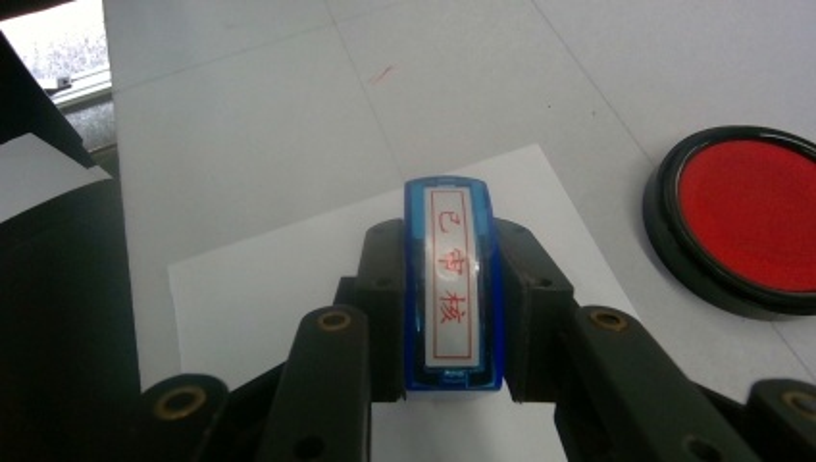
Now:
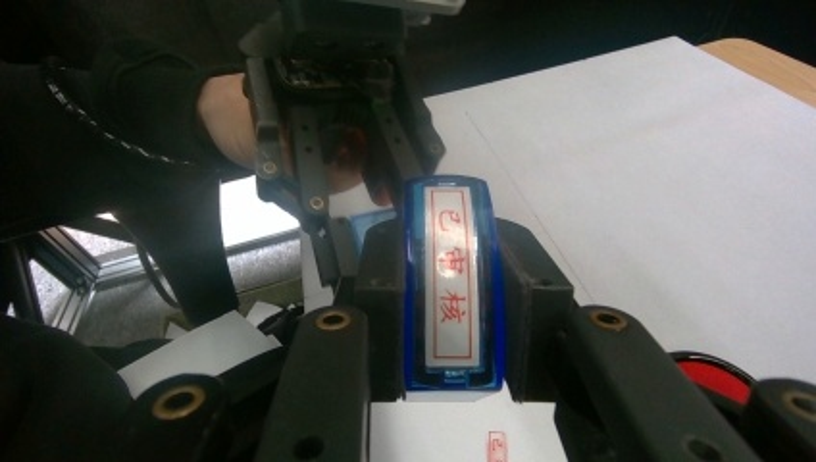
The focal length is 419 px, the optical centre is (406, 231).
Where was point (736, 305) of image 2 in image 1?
[793, 64]
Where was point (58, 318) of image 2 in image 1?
out of view
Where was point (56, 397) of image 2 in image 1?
out of view
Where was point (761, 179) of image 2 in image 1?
out of view
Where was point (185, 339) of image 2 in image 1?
out of view
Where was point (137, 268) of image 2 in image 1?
out of view
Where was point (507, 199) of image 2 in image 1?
out of view
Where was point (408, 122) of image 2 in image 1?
out of view
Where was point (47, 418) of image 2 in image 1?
out of view
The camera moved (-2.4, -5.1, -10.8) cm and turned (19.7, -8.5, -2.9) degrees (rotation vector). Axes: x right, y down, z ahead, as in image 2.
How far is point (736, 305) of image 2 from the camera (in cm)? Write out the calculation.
Match in image 1: (793, 64)
Lens distortion: small
With the camera's turn undone = (793, 64) rotated by (-19.7, 8.5, 2.9) degrees = (896, 225)
Shift in x = 896 − 736 = 160 px
Pixels from centre = 896 − 406 = 490 px
Depth = (focal length × move right − pixels from centre × move ahead) / shift = (419 × (-2.4) − 490 × (-10.8)) / 160 = (-1005.6 − (-5292)) / 160 = 4286.4 / 160 = 26.8 cm
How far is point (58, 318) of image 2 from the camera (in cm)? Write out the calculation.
Match in image 1: out of view, so can't triangulate
Depth ≈ 127.1 cm
